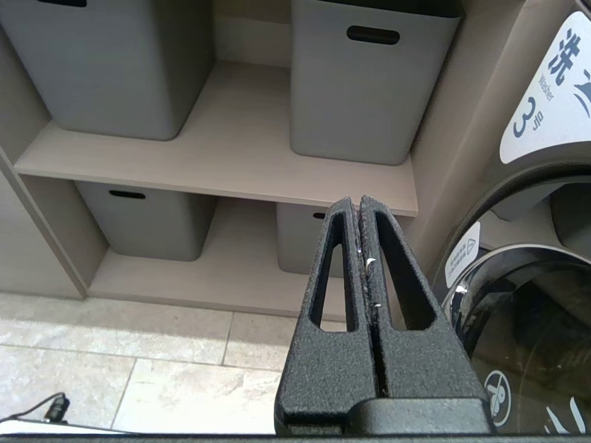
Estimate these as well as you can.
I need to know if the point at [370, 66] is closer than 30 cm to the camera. no
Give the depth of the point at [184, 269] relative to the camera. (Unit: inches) 42.2 in
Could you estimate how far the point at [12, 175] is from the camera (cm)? 72.4 cm
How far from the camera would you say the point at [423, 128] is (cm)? 71.0 cm
